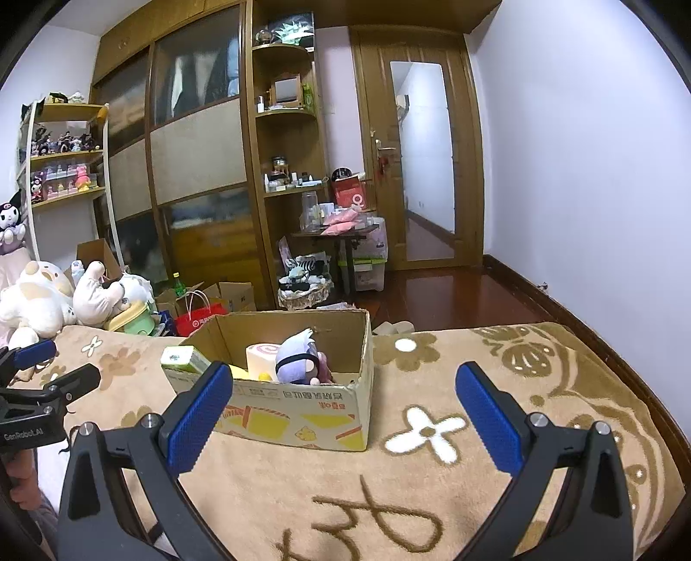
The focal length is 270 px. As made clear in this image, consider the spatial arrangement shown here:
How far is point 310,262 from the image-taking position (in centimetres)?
144.6

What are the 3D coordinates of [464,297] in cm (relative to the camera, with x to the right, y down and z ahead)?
(75.2, 7.0, 155.5)

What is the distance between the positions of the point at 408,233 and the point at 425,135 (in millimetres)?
771

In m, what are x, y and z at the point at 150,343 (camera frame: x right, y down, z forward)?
(-0.467, 0.136, 0.507)

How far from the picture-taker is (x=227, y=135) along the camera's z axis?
113.3 centimetres

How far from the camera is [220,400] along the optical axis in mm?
88

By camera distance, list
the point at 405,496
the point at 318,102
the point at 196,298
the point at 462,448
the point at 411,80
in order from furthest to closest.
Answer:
the point at 411,80, the point at 318,102, the point at 196,298, the point at 462,448, the point at 405,496

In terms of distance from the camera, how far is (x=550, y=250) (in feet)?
3.759

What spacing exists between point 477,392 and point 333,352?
302 mm

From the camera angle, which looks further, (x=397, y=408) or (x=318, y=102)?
(x=318, y=102)

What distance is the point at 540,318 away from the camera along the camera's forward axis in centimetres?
120.6

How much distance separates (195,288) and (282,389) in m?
1.138

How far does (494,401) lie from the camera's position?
0.073 m

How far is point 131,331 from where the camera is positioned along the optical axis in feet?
2.493

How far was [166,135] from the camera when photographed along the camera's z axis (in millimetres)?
1110

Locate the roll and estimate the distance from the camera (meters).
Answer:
(263, 356), 0.327 meters

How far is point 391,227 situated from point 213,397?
191.1 centimetres

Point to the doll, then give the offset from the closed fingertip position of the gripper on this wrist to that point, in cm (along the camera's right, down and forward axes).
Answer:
(298, 360), offset (-5.0, 4.3, 14.7)

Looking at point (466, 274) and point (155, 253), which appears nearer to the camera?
point (155, 253)
